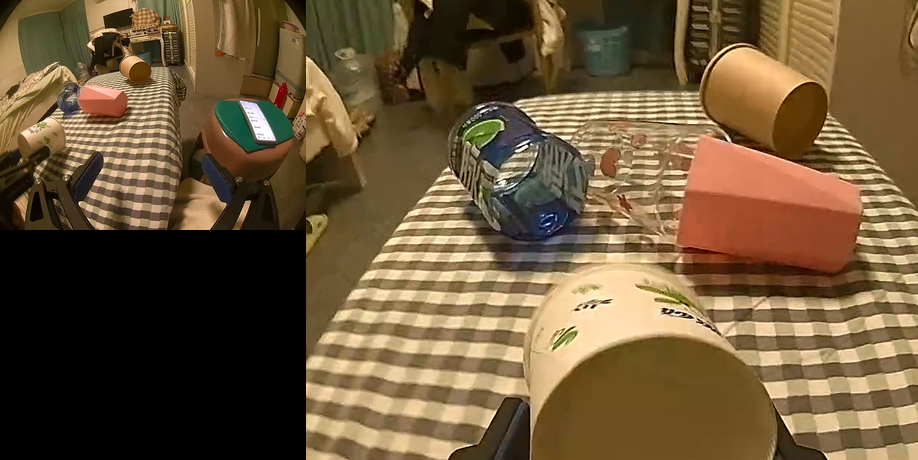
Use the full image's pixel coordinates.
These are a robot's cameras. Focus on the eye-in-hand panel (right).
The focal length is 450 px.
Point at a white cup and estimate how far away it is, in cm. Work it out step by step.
Pixel: (644, 415)
Endpoints: (531, 417), (770, 397)
Apparent span = √((770 − 531)² + (417 − 397)²) = 240 px
Actual span ≈ 4.9 cm
Distance from the camera = focal length × actual span / apparent span = 450 × 4.9 / 240 = 9.2 cm
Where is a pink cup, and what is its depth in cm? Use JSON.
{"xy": [769, 206], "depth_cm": 22.0}
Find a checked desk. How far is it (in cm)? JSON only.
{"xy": [871, 378], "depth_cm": 18.9}
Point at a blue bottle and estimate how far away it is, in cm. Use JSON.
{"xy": [520, 177], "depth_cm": 24.2}
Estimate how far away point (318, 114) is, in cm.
116.4
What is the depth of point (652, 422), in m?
0.088
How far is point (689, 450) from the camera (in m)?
0.090
